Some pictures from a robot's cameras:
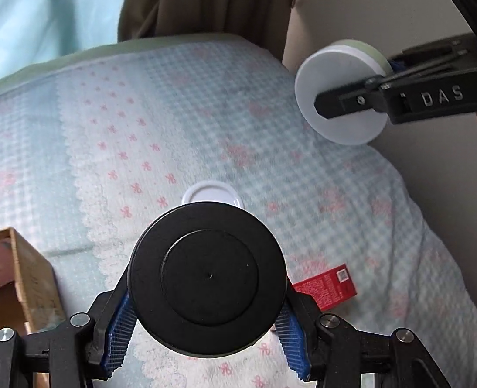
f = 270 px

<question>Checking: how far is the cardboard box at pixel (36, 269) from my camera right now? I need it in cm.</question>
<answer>19.0 centimeters</answer>
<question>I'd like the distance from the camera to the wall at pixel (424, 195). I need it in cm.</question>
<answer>54.5 centimeters</answer>
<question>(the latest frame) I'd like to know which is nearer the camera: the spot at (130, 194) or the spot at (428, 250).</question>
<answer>The spot at (130, 194)</answer>
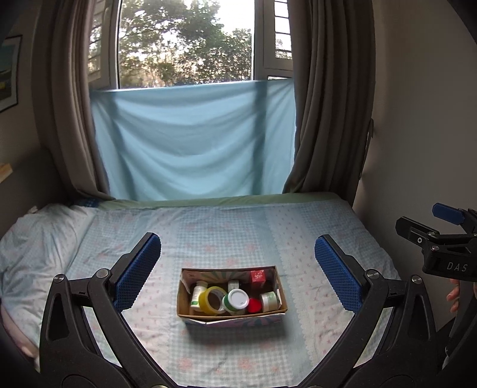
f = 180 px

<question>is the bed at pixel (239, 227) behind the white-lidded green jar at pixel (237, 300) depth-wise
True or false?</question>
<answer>True</answer>
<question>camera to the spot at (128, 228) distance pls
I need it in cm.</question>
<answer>77.5 centimeters</answer>
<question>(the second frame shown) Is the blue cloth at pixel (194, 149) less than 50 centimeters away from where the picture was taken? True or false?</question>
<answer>False</answer>
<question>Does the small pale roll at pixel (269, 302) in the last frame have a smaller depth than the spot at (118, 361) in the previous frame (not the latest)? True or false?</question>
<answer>False</answer>
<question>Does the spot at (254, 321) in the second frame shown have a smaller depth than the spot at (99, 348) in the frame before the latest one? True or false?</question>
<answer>False</answer>
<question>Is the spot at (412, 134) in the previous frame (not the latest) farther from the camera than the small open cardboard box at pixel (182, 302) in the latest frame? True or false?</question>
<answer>True</answer>
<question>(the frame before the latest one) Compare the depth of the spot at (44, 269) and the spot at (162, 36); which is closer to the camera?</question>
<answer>The spot at (44, 269)</answer>
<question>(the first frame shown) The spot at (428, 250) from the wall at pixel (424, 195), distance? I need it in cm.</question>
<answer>23.2 centimeters</answer>
